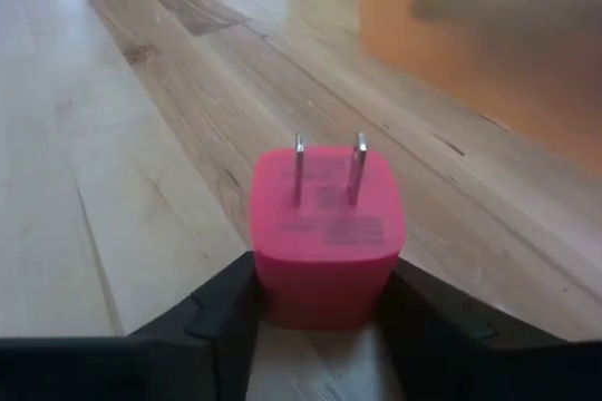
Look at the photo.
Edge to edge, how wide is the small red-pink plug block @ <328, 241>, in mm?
33
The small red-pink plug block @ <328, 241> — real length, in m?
0.05
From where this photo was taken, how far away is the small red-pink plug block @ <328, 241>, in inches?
3
